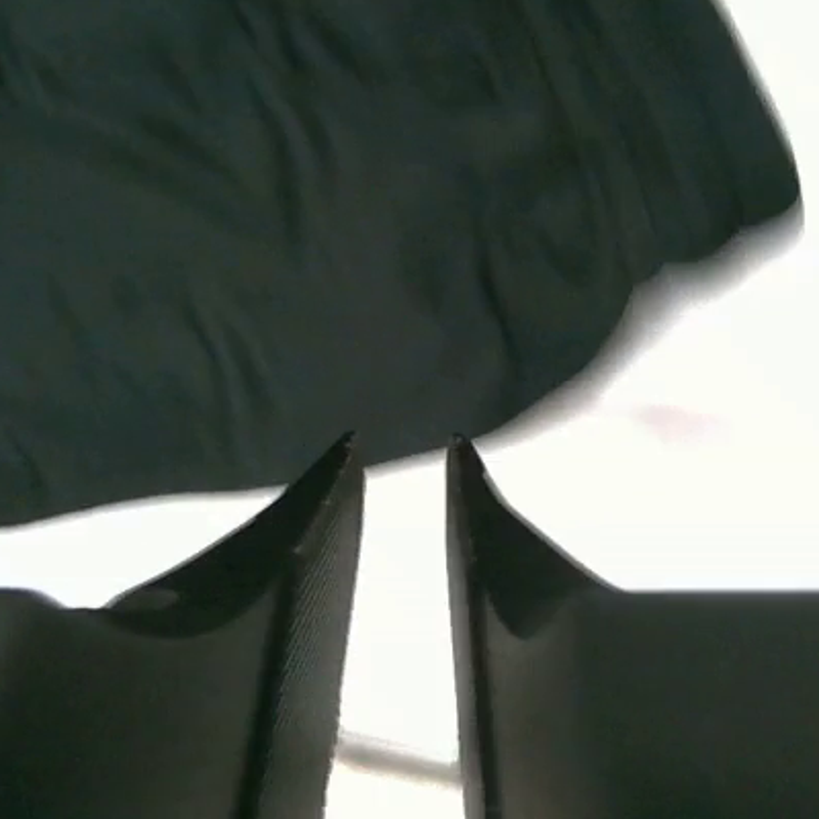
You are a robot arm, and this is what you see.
You're trying to reach the point at pixel (x=193, y=164). Move left or right?
left
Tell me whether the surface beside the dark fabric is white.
Yes, the surface beside the fabric is white.
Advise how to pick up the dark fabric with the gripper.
Pinch it gently by an edge
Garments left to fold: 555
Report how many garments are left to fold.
There are 555 garments left to fold.
In this picture, how far from the camera is the point at pixel (x=193, y=164)?
~10.2in
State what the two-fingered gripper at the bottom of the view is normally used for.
Grasping and holding objects
